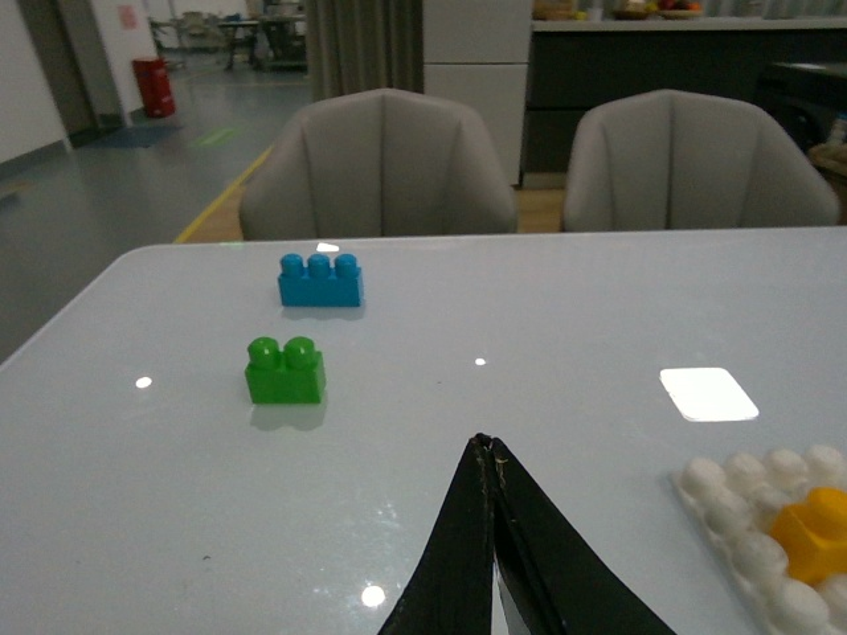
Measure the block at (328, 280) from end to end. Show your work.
Real size ≈ 9.9 cm
Opposite edges: (278, 280), (361, 280)
Size in pixels = 361 − 278 = 83 px
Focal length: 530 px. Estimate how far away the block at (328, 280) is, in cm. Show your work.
Depth = focal length × real size ÷ size in pixels = 530 × 9.9 ÷ 83 = 63.2 cm
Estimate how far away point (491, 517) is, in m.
0.077
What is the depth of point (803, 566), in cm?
30.3
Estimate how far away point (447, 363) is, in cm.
54.5
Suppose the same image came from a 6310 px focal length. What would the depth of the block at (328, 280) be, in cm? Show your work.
Depth = focal length × real size ÷ size in pixels = 6310 × 9.9 ÷ 83 = 752.6 cm
